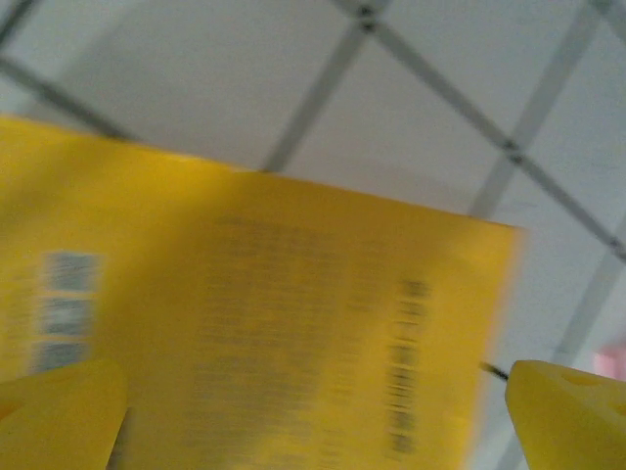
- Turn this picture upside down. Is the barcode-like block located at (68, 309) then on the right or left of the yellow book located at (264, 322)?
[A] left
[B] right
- B
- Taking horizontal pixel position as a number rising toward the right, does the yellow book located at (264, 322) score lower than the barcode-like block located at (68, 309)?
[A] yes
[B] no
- B
